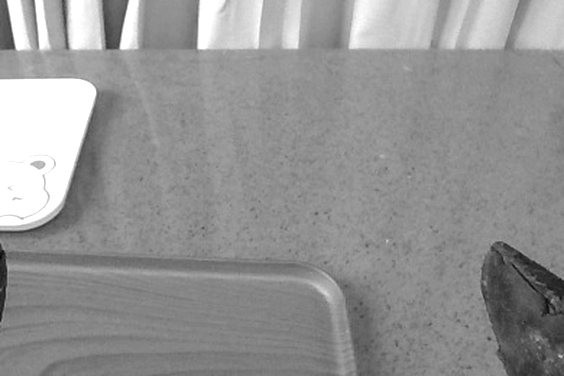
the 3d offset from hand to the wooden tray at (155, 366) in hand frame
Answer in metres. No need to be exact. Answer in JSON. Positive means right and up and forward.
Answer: {"right_m": -0.03, "up_m": -0.23, "forward_m": 0.15}
